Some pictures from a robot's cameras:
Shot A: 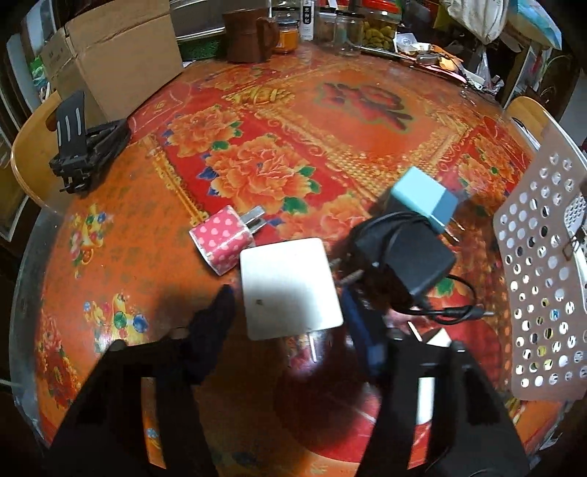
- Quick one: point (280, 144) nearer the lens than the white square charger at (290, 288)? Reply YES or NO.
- NO
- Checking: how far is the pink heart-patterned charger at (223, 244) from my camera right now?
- roughly 11.7cm
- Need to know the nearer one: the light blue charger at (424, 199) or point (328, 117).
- the light blue charger at (424, 199)
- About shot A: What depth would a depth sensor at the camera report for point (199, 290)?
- roughly 14.0cm
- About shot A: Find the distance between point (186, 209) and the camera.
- roughly 17.1cm
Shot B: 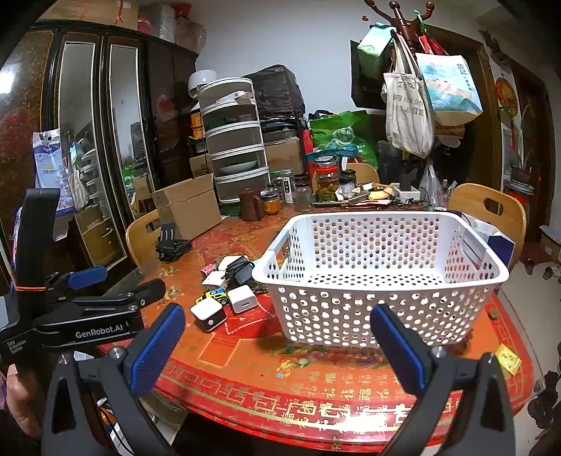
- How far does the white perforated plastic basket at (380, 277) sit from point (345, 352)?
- roughly 16.8cm
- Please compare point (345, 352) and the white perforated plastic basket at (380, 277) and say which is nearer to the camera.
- point (345, 352)
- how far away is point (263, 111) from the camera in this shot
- roughly 122.7cm
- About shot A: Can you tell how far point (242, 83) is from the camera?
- roughly 28.4cm
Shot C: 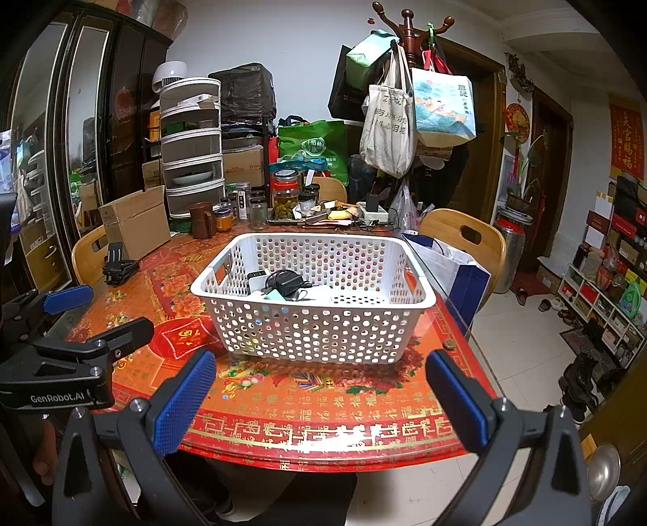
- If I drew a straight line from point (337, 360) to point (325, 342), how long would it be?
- roughly 4.6cm
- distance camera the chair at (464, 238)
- roughly 77.7cm
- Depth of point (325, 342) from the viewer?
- roughly 31.2cm
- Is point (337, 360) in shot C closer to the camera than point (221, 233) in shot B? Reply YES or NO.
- YES
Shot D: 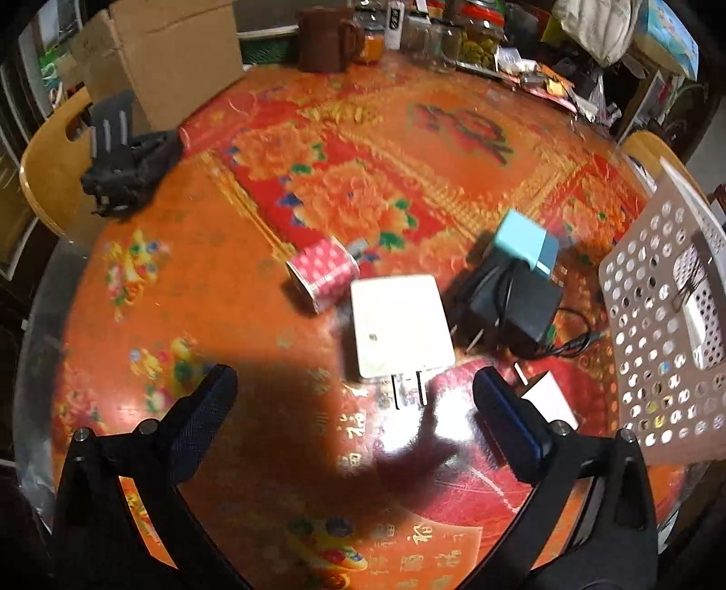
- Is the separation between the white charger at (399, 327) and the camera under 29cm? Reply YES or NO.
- YES
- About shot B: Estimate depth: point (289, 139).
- roughly 121.6cm
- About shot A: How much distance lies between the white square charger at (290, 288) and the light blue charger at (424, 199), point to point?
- roughly 10.4cm
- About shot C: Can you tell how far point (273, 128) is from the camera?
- roughly 129.8cm
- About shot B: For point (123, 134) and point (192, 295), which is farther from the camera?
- point (123, 134)
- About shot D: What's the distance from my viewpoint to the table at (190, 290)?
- roughly 16.9cm
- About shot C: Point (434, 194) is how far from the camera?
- roughly 117.9cm
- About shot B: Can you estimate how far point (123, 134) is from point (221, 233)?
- roughly 88.7cm
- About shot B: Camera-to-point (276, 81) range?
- roughly 114.3cm
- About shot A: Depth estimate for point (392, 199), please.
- roughly 14.3cm
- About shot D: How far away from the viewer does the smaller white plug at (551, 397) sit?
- roughly 11.2cm
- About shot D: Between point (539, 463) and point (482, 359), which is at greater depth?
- point (482, 359)
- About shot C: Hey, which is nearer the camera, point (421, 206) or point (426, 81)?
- point (426, 81)
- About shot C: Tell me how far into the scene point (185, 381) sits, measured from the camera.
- roughly 8.1cm
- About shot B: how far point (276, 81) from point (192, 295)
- roughly 128.2cm
